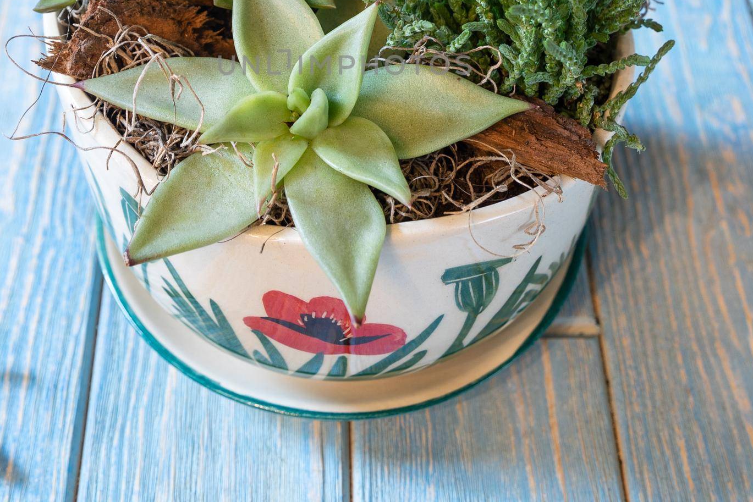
Prompt: Now determine: the pot saucer or the green succulent rosette located at column 292, row 132, which is farther from the camera?
Response: The pot saucer.

Prompt: Give the 3D distance separating the pot saucer located at column 329, row 391 and the piece of bark located at column 148, row 19. Round it.
Response: 15 centimeters.

Prompt: From this vantage point, how far off is the ceramic pot located at column 304, row 306? Round it.
Response: 43 centimeters.

